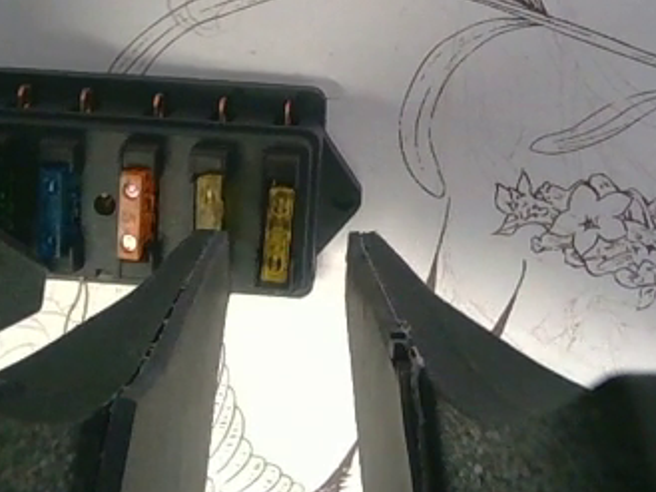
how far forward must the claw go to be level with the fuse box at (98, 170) 2.6cm from the fingertips.
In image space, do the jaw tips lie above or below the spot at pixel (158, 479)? In the picture, the jaw tips are above the spot at pixel (158, 479).
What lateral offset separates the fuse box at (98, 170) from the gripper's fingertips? Maybe 3.8cm to the left.
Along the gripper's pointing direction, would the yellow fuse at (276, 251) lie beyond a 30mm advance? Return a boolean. False
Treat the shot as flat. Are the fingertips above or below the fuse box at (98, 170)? In the shot, the fingertips are below the fuse box at (98, 170).
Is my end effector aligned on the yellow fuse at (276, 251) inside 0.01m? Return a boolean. False
